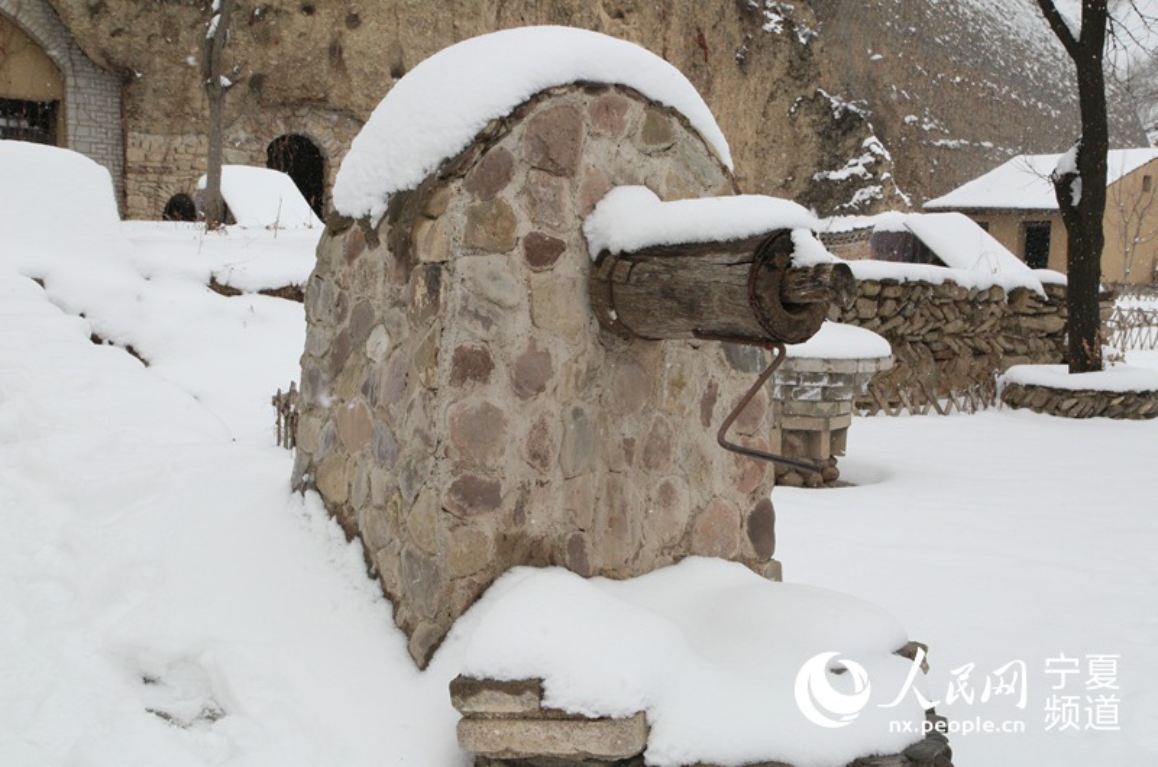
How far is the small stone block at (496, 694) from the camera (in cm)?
224.0
